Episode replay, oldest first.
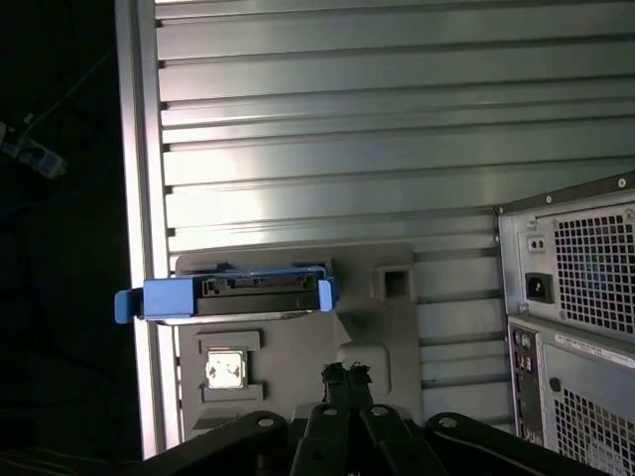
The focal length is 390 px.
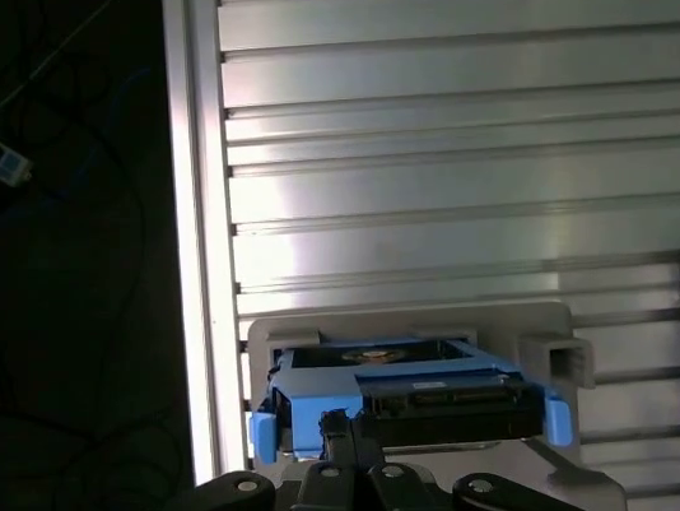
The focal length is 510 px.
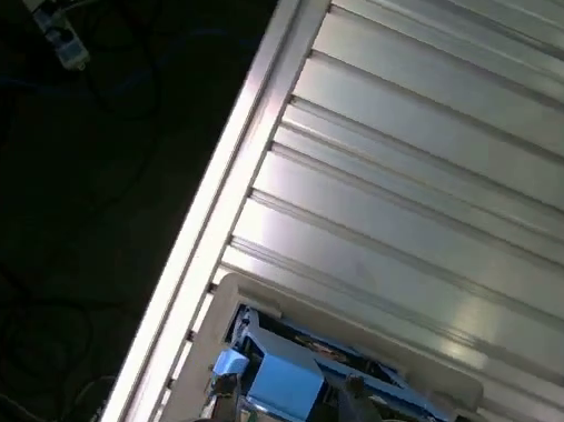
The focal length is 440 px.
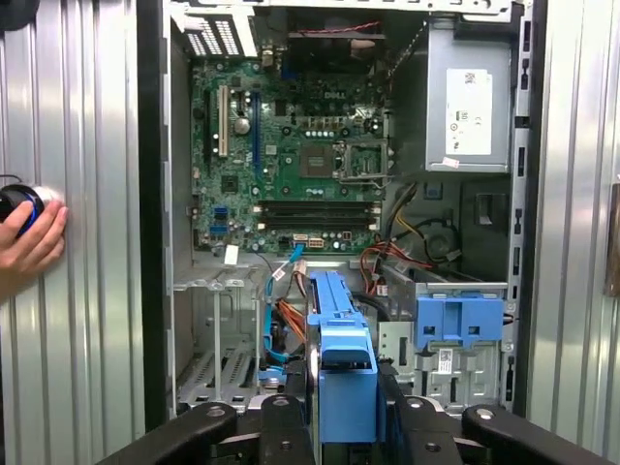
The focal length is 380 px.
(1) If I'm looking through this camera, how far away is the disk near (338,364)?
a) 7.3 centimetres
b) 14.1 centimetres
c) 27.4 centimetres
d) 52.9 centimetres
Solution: b
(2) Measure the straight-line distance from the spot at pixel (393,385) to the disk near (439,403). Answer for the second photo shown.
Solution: 2.1 centimetres.
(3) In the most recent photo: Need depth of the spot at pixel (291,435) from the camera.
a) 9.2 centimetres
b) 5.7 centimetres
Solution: a
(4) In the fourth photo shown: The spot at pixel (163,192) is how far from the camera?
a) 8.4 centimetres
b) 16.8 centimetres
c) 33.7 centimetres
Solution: c
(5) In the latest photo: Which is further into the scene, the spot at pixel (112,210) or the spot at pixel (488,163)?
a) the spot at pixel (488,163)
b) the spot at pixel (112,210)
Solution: b
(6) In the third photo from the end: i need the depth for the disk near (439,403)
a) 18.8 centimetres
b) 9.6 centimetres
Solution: a
